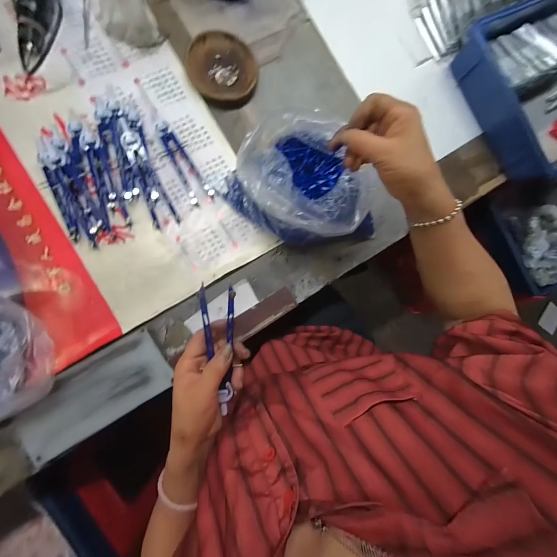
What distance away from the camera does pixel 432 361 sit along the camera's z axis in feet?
0.870

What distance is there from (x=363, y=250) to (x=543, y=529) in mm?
359

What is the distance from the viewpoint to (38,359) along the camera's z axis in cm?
32.1

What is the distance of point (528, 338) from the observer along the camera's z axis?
0.281 meters

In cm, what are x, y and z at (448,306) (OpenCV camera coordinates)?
(23.6, 3.9, 37.0)

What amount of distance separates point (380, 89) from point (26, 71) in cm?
58.0

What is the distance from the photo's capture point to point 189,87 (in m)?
0.426

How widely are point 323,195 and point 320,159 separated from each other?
67 mm

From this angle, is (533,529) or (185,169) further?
(185,169)

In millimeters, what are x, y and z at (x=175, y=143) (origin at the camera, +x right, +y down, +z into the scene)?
(-160, -210, 414)

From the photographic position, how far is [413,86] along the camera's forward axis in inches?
19.75

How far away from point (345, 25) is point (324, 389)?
63.1cm

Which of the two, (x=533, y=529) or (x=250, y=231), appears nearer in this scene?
(x=533, y=529)

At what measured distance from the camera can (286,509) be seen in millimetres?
216

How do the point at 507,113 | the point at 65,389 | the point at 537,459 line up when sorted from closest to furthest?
1. the point at 537,459
2. the point at 65,389
3. the point at 507,113

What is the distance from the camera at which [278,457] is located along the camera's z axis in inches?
10.04

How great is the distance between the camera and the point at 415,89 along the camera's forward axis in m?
0.502

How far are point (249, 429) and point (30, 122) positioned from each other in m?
0.519

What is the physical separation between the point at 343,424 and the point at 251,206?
0.971 ft

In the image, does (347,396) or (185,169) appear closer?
(347,396)

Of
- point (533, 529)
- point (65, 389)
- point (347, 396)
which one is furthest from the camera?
point (65, 389)

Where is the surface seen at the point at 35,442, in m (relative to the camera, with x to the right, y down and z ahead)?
(-0.319, 0.215, 0.349)

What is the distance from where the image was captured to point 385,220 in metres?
0.459
